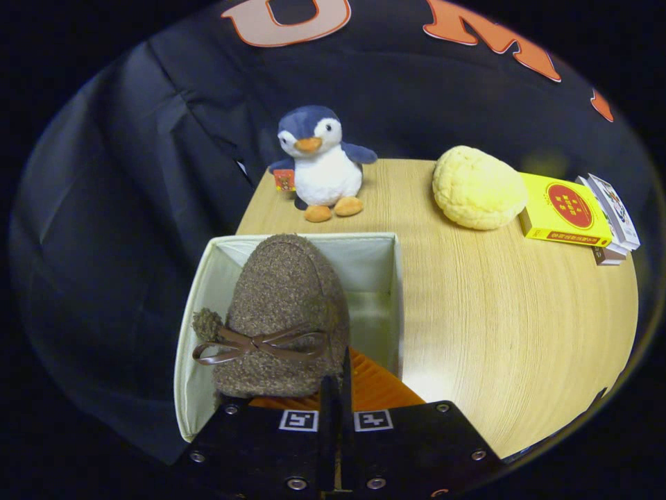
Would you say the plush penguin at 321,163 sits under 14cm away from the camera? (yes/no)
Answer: No
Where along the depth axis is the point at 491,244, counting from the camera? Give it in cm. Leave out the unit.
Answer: 32.1
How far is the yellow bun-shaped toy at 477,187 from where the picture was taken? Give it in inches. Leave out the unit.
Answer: 10.7
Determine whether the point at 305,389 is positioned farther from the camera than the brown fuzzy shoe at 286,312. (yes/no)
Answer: No
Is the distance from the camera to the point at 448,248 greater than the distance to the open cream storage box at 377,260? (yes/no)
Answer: Yes
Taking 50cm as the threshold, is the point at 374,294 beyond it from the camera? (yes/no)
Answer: No
